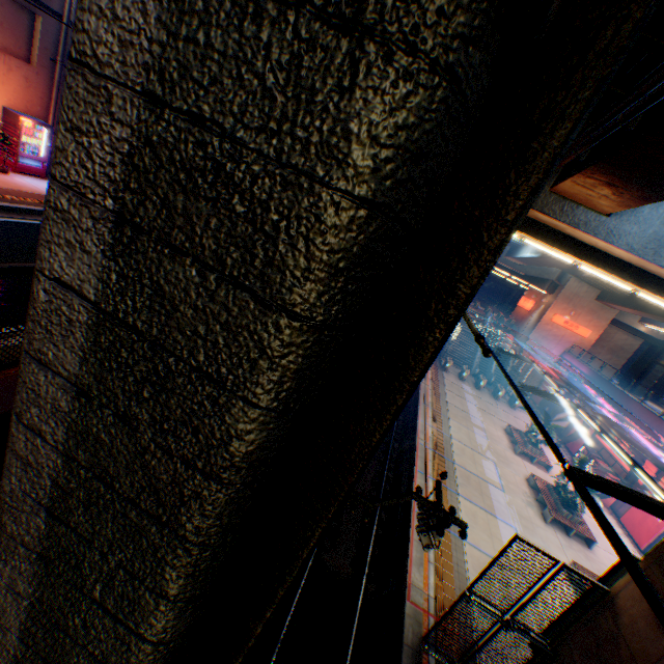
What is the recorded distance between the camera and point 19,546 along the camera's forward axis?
1.88 metres

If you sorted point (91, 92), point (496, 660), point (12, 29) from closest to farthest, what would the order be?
point (91, 92) → point (496, 660) → point (12, 29)

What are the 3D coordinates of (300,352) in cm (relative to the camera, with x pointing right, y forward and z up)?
(-11, 118, -7)

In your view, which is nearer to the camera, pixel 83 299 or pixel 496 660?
pixel 83 299

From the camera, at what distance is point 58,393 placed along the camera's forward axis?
152 cm

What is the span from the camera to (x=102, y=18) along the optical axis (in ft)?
3.54

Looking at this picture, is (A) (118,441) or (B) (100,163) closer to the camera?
(B) (100,163)

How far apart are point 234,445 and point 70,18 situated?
18648 millimetres

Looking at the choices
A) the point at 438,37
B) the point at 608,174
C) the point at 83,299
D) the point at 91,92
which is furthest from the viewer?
the point at 608,174

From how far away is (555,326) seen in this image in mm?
40781

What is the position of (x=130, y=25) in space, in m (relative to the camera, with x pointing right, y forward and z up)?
(-0.64, 1.06, 0.98)

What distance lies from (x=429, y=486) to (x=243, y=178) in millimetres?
18844

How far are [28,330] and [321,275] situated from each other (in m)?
1.42

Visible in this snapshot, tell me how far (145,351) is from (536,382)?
49.9 m

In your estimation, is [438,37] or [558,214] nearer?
[438,37]

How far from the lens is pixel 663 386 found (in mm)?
50781

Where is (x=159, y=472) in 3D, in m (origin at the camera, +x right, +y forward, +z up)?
(-0.75, 1.45, -0.61)

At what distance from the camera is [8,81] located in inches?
467

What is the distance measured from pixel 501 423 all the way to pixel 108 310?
1330 inches

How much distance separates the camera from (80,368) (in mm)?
1447

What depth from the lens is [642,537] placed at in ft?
67.2

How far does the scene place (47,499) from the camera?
1.72 metres

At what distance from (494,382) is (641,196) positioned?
35.5m
